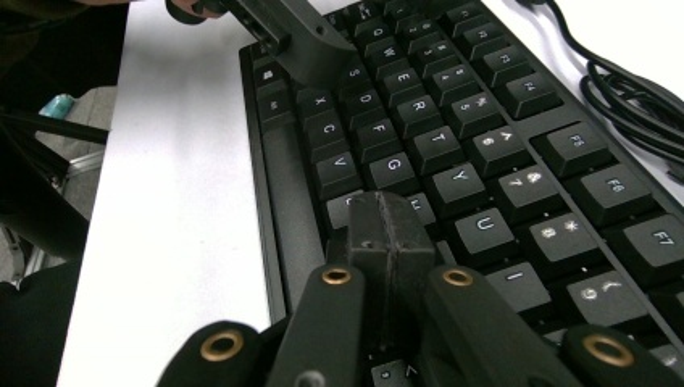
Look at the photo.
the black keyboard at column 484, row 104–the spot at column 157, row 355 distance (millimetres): 156
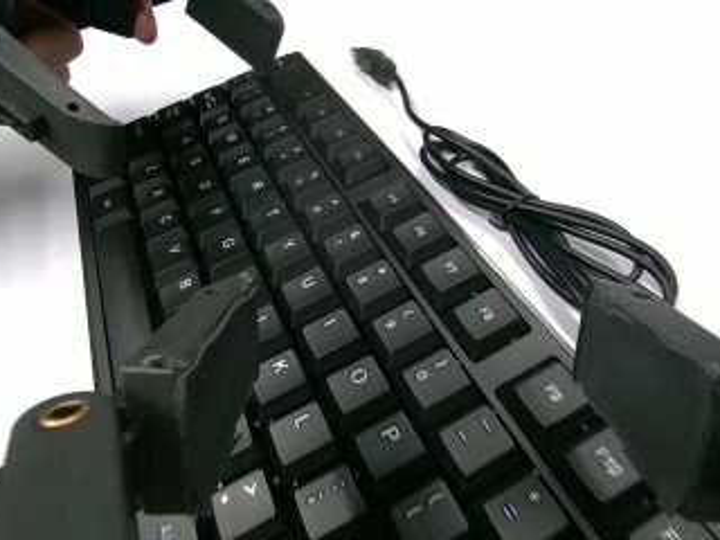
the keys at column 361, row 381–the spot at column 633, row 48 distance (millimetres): 226
